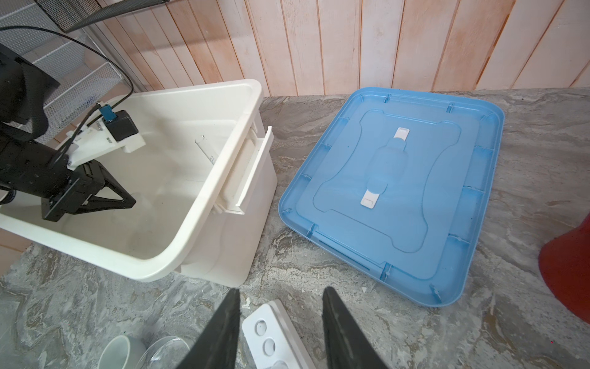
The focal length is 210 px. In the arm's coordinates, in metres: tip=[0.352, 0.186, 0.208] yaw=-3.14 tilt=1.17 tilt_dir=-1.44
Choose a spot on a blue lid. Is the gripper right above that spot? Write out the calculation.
Blue lid: pixel (386, 196)
Where the gripper would land: (325, 334)
Offset right in the image: about 0.112 m
Offset up in the image: about 0.154 m
Image right, in the arm's axes = (cos(yaw), sin(yaw)) = (cos(-3.14), sin(-3.14)) = (-1.000, -0.002)
Image up, in the arm's axes = (-sin(yaw), cos(yaw)) = (0.002, -1.000)
Move = offset right * image right + offset up * image up = 0.112 * (-1.000, -0.002) + 0.154 * (0.002, -1.000) = (-0.112, -0.154) m
Target = tip + move = (0.352, 0.186) + (-0.112, -0.154) = (0.240, 0.032) m
Distance to move = sqrt((-0.112)^2 + (-0.154)^2) = 0.190 m
Lined up (within 0.02 m)? 0.190 >= 0.02, so no
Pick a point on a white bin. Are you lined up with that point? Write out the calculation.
White bin: pixel (191, 227)
Where the gripper would land: (325, 334)
Offset right in the image: about -0.076 m
Offset up in the image: about 0.054 m
Image right, in the arm's axes = (cos(yaw), sin(yaw)) = (cos(-3.14), sin(-3.14)) = (-1.000, -0.002)
Image up, in the arm's axes = (-sin(yaw), cos(yaw)) = (0.002, -1.000)
Move = offset right * image right + offset up * image up = -0.076 * (-1.000, -0.002) + 0.054 * (0.002, -1.000) = (0.076, -0.054) m
Target = tip + move = (0.352, 0.186) + (0.076, -0.054) = (0.428, 0.132) m
Distance to move = sqrt(0.076^2 + (-0.054)^2) = 0.093 m
Lined up (within 0.02 m)? 0.093 >= 0.02, so no
